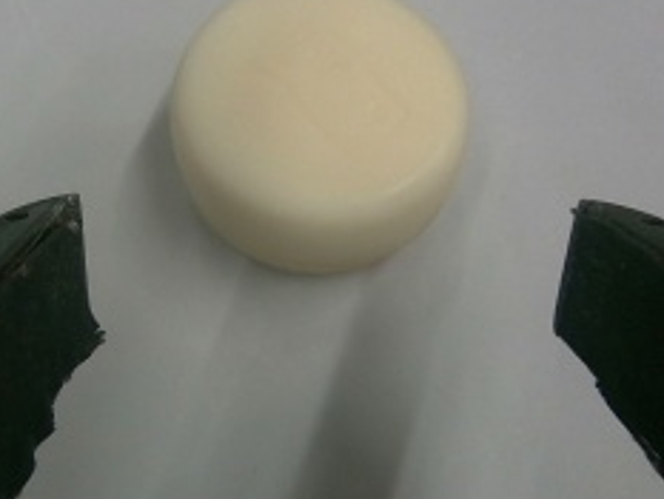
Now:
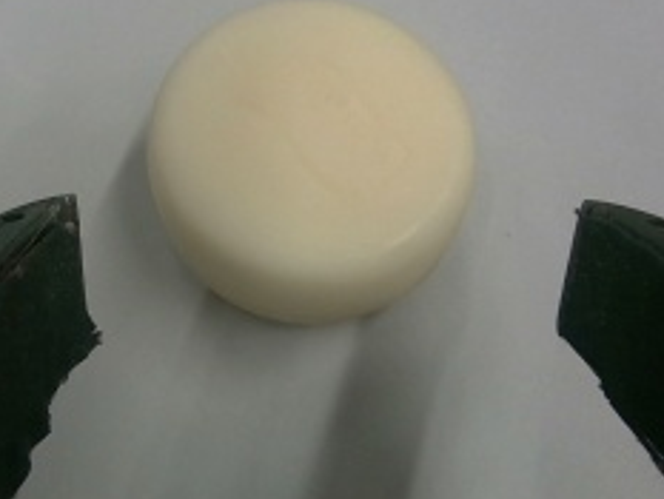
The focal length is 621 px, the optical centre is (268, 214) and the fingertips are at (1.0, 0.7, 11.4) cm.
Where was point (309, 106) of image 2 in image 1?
[316, 71]
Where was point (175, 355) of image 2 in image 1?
[189, 318]
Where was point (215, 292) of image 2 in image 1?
[228, 242]
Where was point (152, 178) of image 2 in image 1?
[174, 137]
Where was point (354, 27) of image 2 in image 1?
[359, 1]
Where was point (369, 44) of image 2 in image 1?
[372, 16]
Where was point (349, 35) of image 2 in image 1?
[353, 8]
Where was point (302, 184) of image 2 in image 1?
[309, 138]
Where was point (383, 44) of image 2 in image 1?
[385, 16]
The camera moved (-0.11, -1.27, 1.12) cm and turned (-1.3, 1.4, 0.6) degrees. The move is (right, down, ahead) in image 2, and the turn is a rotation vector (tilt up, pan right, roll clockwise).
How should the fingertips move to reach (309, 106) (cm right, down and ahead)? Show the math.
Match in image 1: (316, 71)
Lens distortion: small
Corrected for the turn = (316, 71) rotated by (1.3, -1.4, -0.6) degrees = (299, 56)
Shift in y = 56 - 106 = -50 px
Pixels from centre = 56 - 214 = -158 px
Depth = (focal length * move down - pixels from centre * move ahead) / shift = (621 * (-1.27) - (-158) * 1.12) / (-50) = (-788.67 - (-176.96)) / (-50) = -611.71 / (-50) = 12.2 cm
Right of the camera = (x - centre x) * depth / focal length = (309 - 268) * 12.2 / 621 = 0.8 cm
Down from the camera = (y - centre y) * depth / focal length = (106 - 214) * 12.2 / 621 = -2.1 cm
Offset = (right, down, depth) - fingertips = (0.8, -2.1, 12.2) - (1.0, 0.7, 11.4) = (-0.2, -2.8, 0.8) cm
Between the fingers? no
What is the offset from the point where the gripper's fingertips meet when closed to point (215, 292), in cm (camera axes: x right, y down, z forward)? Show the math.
Match in image 1: (228, 242)
Lens distortion: small
Corrected for the turn = (228, 242) rotated by (1.3, -1.4, -0.6) degrees = (213, 228)
Shift in y = 228 - 292 = -64 px
Pixels from centre = 228 - 214 = 14 px
Depth = (focal length * move down - pixels from centre * move ahead) / shift = (621 * (-1.27) - 14 * 1.12) / (-64) = (-788.67 - 15.68) / (-64) = -804.35 / (-64) = 12.6 cm
Right of the camera = (x - centre x) * depth / focal length = (215 - 268) * 12.6 / 621 = -1.1 cm
Down from the camera = (y - centre y) * depth / focal length = (292 - 214) * 12.6 / 621 = 1.6 cm
Offset = (right, down, depth) - fingertips = (-1.1, 1.6, 12.6) - (1.0, 0.7, 11.4) = (-2.1, 0.9, 1.2) cm
Between the fingers? maybe
